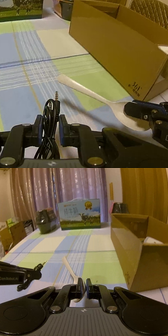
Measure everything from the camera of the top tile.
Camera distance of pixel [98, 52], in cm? 39.5 centimetres.
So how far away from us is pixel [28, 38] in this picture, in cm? 41.9 centimetres.
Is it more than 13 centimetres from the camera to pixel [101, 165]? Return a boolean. False
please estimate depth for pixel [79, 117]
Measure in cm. 25.9 centimetres.
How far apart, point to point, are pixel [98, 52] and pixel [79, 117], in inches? 8.0 inches.
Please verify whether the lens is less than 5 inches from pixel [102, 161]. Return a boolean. True
